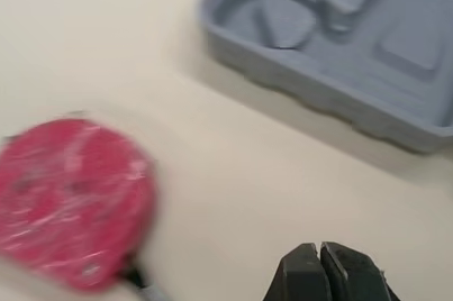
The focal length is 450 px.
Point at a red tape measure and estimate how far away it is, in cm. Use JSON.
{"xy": [50, 199], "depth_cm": 14.9}
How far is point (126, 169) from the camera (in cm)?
15.7
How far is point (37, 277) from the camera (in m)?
0.158
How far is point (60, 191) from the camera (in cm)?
15.0
